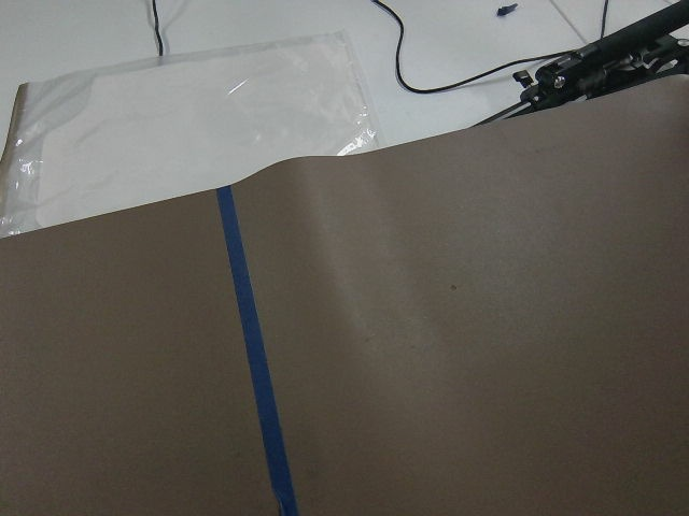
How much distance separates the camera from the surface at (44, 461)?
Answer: 258 mm
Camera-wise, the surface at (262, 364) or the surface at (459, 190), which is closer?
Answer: the surface at (262, 364)
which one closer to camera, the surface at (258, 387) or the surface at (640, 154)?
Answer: the surface at (258, 387)
